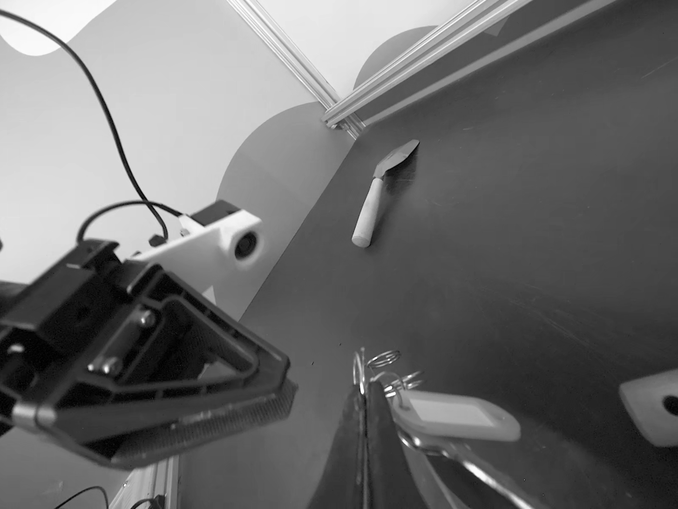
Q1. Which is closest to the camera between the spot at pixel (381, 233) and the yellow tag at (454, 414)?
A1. The yellow tag at (454, 414).

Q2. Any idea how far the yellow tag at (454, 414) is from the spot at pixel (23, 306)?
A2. 157 mm.

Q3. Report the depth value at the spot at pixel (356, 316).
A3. 331 mm.

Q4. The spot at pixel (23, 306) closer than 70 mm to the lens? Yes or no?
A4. No.

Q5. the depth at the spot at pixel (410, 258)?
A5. 309 mm.

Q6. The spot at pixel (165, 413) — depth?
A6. 115 mm.

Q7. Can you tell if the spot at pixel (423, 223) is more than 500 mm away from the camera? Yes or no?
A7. No.

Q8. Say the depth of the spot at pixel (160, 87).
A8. 576 mm.

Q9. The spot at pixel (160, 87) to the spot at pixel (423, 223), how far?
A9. 586 mm.

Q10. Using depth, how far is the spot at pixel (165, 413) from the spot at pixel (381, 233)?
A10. 307 mm.

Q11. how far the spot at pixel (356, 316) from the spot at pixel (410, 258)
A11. 87 mm.

